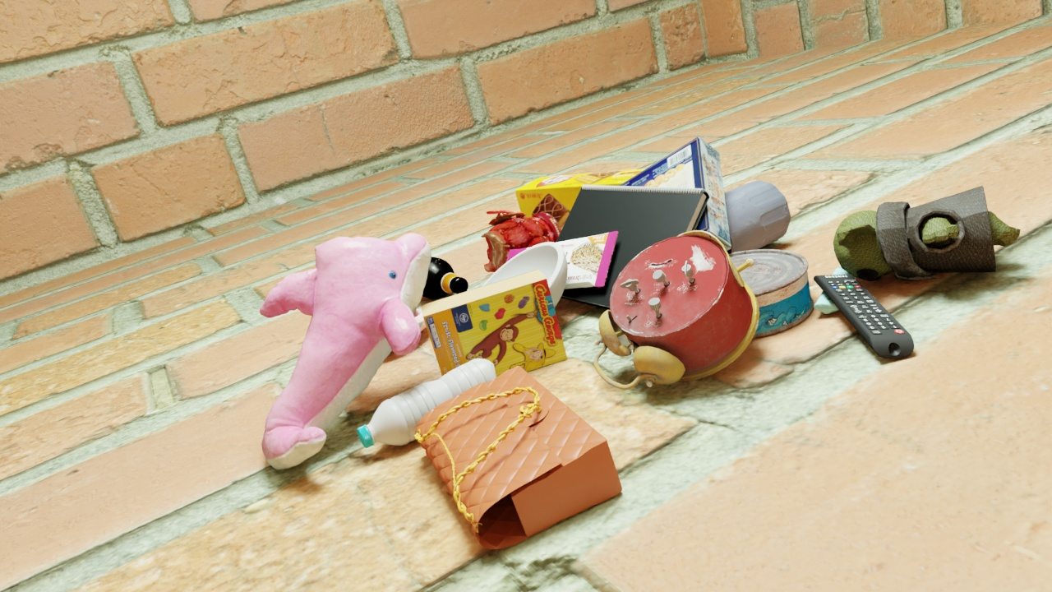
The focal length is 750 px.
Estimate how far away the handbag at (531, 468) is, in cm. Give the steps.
Opposite edges: (456, 509), (603, 437)
Real size across the line of sight ~ 12.6 cm
Size in the image = sqrt((603 - 456)**2 + (509 - 437)**2) = 164 px
Distance = focal length * real size / size in the image = 750 * 12.6 / 164 = 57.6 cm
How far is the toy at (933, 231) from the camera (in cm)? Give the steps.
Opposite edges: (838, 260), (1018, 229)
Real size across the line of sight ~ 17.3 cm
Size in the image = sqrt((1018 - 838)**2 + (260 - 229)**2) = 183 px
Distance = focal length * real size / size in the image = 750 * 17.3 / 183 = 70.9 cm
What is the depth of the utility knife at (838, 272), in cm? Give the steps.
Opposite edges: (839, 265), (824, 314)
Real size across the line of sight ~ 5.2 cm
Size in the image = sqrt((839 - 824)**2 + (314 - 265)**2) = 51 px
Distance = focal length * real size / size in the image = 750 * 5.2 / 51 = 76.5 cm
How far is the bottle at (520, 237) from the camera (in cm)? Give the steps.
Opposite edges: (483, 235), (558, 235)
Real size across the line of sight ~ 10.8 cm
Size in the image = 558 - 483 = 75 px
Distance = focal length * real size / size in the image = 750 * 10.8 / 75 = 108.0 cm
